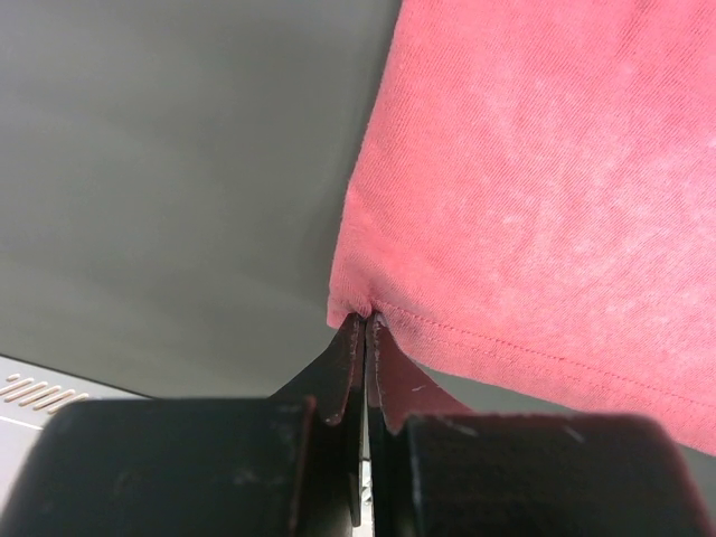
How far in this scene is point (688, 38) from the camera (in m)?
0.090

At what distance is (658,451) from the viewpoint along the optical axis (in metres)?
0.032

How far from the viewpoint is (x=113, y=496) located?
3.0cm

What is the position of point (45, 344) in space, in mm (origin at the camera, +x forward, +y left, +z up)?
(187, 138, -32)

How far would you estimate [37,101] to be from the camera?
0.117m

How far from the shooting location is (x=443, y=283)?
0.445ft

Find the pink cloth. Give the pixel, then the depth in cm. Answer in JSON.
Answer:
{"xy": [537, 190], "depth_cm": 11.5}

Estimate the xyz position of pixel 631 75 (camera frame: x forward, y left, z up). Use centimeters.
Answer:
(9.5, -5.9, 4.3)

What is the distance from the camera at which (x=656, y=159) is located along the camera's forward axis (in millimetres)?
106

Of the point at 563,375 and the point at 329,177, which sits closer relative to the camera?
the point at 329,177

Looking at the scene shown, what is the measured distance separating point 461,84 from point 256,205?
0.064m

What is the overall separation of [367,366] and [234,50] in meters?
0.081

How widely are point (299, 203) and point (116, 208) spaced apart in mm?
60

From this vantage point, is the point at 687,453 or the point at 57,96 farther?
the point at 687,453

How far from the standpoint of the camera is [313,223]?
0.416 feet

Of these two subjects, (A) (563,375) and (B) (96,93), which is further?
(A) (563,375)

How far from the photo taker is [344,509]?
0.068m

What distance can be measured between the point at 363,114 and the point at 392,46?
0.017m
